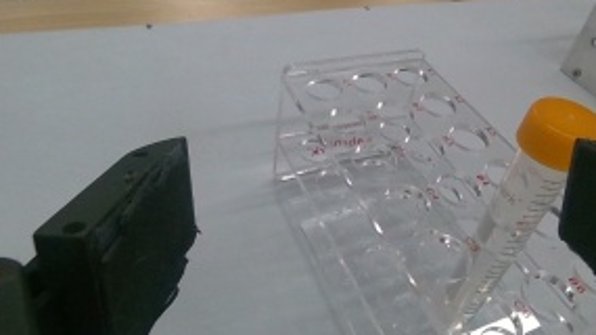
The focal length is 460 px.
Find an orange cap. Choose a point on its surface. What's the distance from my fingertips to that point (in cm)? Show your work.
Where the fingertips would meet: pixel (370, 162), depth ≈ 11.2 cm
Orange cap: pixel (559, 120), depth ≈ 12.1 cm
Forward = object depth - fingertip depth = 12.1 - 11.2 = 0.9 cm
Right of the fingertips ≈ 5.1 cm
Down from the fingertips ≈ -1.1 cm
Total distance = √(forward² + right² + down²) = √(0.9² + 5.1² + (-1.1)²) = 5.3 cm
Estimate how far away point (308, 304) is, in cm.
20.4
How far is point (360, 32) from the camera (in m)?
0.399
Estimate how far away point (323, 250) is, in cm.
22.7
